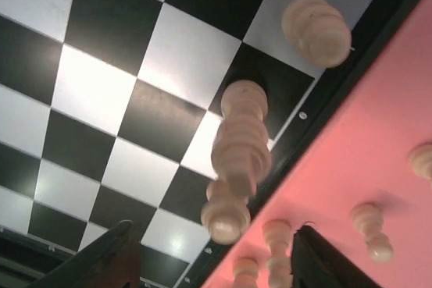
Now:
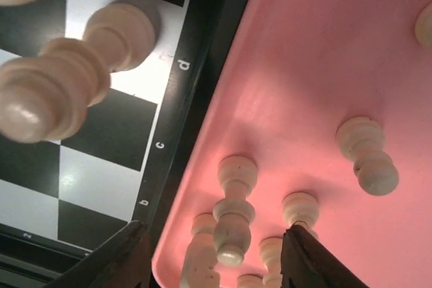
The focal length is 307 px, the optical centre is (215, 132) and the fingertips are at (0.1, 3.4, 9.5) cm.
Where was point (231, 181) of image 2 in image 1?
[276, 241]
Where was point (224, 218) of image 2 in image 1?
[277, 270]
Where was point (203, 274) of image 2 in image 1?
out of view
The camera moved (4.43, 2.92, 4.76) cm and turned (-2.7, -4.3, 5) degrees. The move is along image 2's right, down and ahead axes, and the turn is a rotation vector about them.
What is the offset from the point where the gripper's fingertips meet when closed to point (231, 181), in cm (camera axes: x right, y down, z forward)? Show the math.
In image 1: (276, 241)
Lens distortion: small
Without the rotation = (276, 241) rotated by (2.7, 4.3, -5) degrees = (308, 220)
Disparity in x = 308 - 231 = 77 px
Pixels from centre = 308 - 215 = 93 px
Depth = (focal length * move right - pixels from centre * move ahead) / disparity = (307 * 4.43 - 93 * 4.76) / 77 = (1360.01 - 442.68) / 77 = 917.33 / 77 = 11.9 cm
Right of the camera = (x - centre x) * depth / focal length = (231 - 215) * 11.9 / 307 = 0.6 cm
Down from the camera = (y - centre y) * depth / focal length = (181 - 132) * 11.9 / 307 = 1.9 cm
From the fingertips = (right, down, depth) - fingertips = (0.6, 1.9, 11.9) - (0.1, 3.4, 9.5) = (0.5, -1.5, 2.4) cm
Between the fingers? no
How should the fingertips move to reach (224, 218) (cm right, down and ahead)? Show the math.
In image 1: (277, 270)
Lens distortion: small
Without the rotation = (277, 270) rotated by (2.7, 4.3, -5) degrees = (311, 249)
Disparity in x = 311 - 224 = 87 px
Pixels from centre = 311 - 215 = 96 px
Depth = (focal length * move right - pixels from centre * move ahead) / disparity = (307 * 4.43 - 96 * 4.76) / 87 = (1360.01 - 456.96) / 87 = 903.05 / 87 = 10.4 cm
Right of the camera = (x - centre x) * depth / focal length = (224 - 215) * 10.4 / 307 = 0.3 cm
Down from the camera = (y - centre y) * depth / focal length = (218 - 132) * 10.4 / 307 = 2.9 cm
From the fingertips = (right, down, depth) - fingertips = (0.3, 2.9, 10.4) - (0.1, 3.4, 9.5) = (0.2, -0.5, 0.9) cm
Between the fingers? maybe
